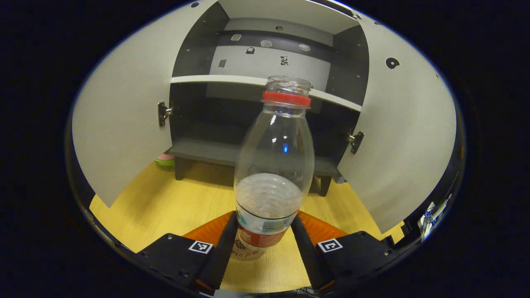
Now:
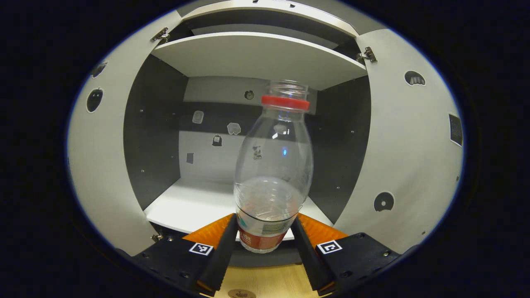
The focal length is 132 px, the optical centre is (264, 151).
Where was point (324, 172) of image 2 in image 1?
[343, 78]
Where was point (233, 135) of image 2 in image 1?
[265, 47]
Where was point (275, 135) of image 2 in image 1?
moved
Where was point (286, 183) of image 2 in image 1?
moved
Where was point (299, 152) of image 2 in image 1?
moved
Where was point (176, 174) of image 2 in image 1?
hidden
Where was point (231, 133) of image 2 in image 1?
[263, 45]
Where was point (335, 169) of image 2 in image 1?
[352, 70]
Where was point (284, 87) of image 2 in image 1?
moved
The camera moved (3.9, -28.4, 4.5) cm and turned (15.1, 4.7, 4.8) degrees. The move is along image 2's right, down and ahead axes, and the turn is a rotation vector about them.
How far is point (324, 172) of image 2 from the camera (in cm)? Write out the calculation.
In image 1: (343, 78)
Lens distortion: too large to triangulate
Depth by eye ≈ 37.0 cm
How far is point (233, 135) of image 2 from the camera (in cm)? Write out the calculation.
In image 1: (265, 47)
Lens distortion: too large to triangulate
Depth by eye ≈ 44.6 cm
